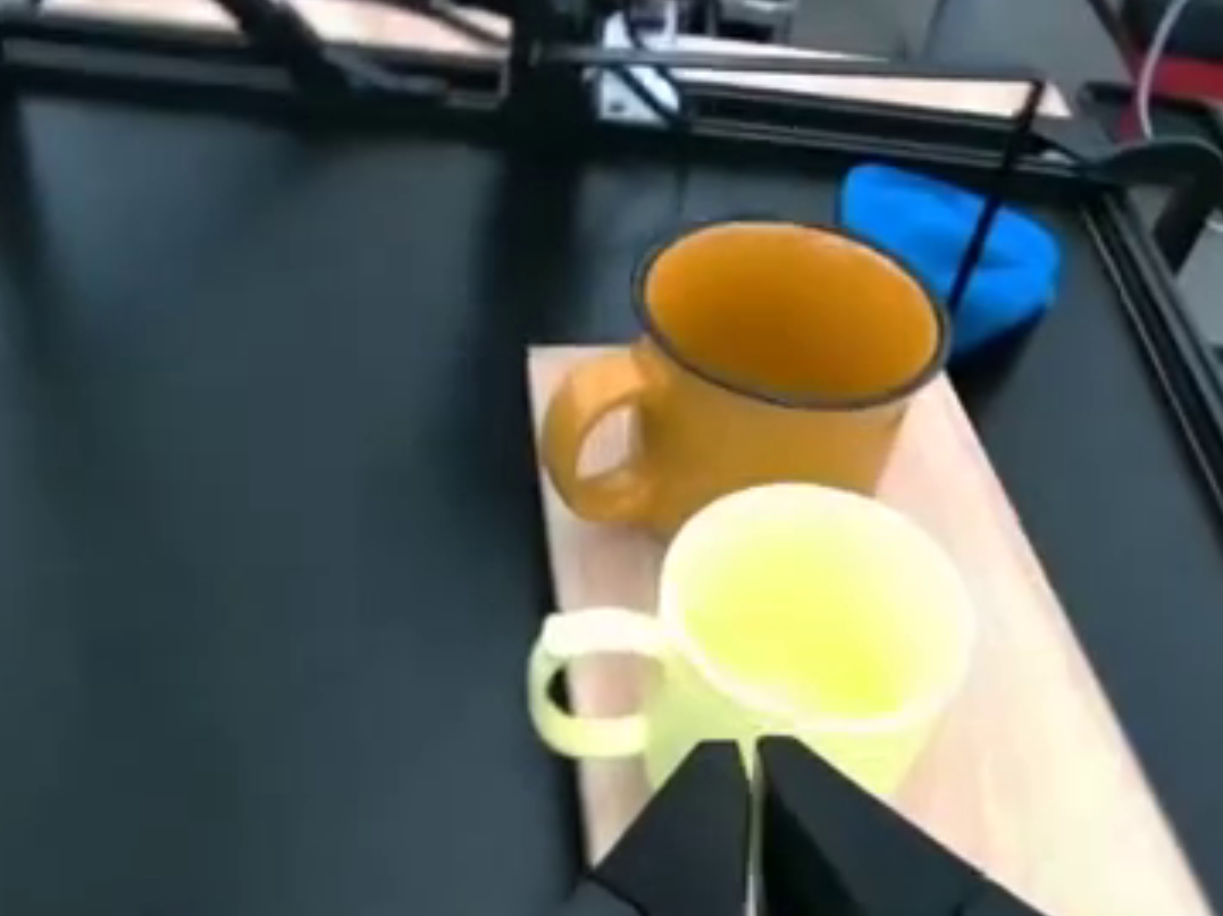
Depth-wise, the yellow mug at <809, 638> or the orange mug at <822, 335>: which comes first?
The yellow mug.
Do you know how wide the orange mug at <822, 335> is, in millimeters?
89 millimeters.
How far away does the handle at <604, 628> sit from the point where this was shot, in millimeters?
297 millimeters.
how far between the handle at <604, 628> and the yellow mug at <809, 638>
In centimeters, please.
7.3 centimeters.
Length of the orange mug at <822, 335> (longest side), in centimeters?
12.8 centimeters.
